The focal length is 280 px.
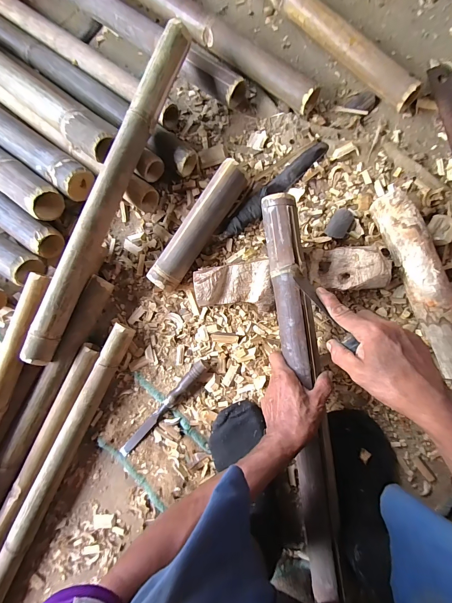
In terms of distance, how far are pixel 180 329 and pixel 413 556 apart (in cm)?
43.6

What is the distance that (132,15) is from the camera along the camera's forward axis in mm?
583

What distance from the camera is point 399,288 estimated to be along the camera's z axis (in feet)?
1.65

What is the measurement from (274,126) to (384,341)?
47.6 centimetres

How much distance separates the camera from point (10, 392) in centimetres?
52.0

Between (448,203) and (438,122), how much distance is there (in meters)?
0.16

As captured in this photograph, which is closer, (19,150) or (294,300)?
(294,300)

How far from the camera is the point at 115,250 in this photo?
593 millimetres

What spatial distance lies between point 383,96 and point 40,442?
91.7 centimetres

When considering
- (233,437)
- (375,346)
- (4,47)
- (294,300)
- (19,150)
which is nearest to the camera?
(375,346)

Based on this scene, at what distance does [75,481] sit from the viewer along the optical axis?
21.70 inches

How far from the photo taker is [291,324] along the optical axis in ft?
1.44

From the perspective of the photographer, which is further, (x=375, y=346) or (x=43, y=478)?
(x=43, y=478)

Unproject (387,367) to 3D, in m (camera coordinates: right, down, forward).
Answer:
(0.173, 0.070, 0.302)

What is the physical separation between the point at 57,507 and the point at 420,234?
82.0 centimetres

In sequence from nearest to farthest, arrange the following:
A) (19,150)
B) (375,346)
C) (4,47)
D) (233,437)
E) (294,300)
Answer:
(375,346) → (294,300) → (233,437) → (19,150) → (4,47)

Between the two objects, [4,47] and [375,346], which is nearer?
[375,346]

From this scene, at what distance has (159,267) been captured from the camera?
1.703 ft

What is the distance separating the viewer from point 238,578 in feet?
0.73

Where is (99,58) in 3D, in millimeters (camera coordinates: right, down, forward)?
(-265, -508, 590)

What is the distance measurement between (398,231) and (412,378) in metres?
0.28

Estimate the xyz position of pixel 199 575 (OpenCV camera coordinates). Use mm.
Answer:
(-18, 185, 190)

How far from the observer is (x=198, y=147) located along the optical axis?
1.931 feet
